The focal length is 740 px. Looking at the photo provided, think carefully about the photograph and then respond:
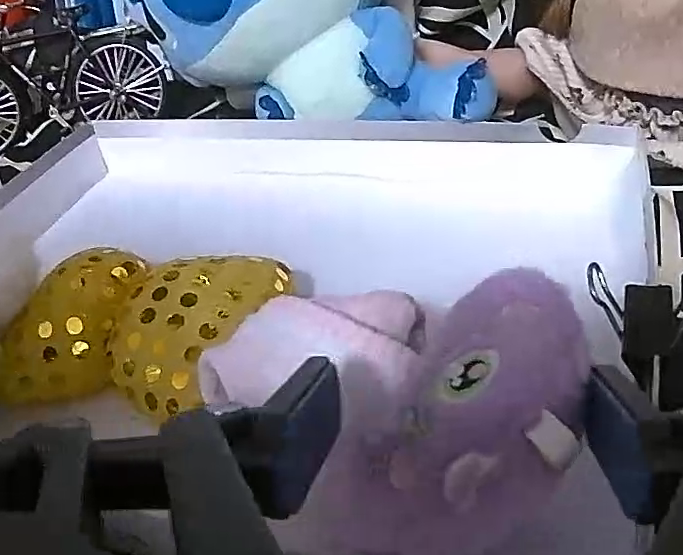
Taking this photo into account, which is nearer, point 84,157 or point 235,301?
point 235,301

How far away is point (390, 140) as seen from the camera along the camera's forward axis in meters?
0.341

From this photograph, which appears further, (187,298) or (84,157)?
(84,157)

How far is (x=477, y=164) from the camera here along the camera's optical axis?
331mm

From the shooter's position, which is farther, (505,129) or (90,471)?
(505,129)

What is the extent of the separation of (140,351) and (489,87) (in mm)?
201

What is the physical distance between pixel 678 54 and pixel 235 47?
8.48 inches

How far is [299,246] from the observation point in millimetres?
324

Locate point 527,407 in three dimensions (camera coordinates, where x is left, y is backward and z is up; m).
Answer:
(-0.032, -0.129, -0.024)

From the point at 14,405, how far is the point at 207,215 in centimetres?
14.2

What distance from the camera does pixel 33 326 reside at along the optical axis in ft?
0.830

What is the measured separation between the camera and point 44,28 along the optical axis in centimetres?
46.2

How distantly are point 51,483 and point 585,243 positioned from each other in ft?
0.835

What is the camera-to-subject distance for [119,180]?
0.405 m

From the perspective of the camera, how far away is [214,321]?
9.33 inches

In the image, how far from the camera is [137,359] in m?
0.235

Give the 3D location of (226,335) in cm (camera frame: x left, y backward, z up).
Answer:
(3.6, -23.2, -1.8)

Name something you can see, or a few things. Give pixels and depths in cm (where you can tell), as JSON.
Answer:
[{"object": "binder clip", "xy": [639, 299], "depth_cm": 21.6}, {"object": "purple plush", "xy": [479, 409], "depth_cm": 13.1}, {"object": "white box", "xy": [379, 179], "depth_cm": 34.7}, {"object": "pale pink soft toy", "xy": [319, 339]}]
